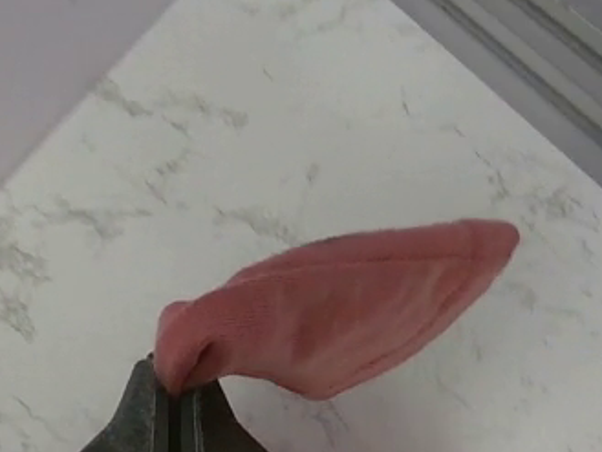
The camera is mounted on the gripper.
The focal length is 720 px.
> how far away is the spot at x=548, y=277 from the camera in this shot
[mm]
421 millimeters
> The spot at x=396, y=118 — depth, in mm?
479 millimeters
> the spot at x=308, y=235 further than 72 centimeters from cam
nope
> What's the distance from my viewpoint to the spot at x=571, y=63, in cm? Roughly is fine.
46 centimeters
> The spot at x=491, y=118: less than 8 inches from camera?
nope
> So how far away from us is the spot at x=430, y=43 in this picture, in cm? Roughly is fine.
48 centimeters
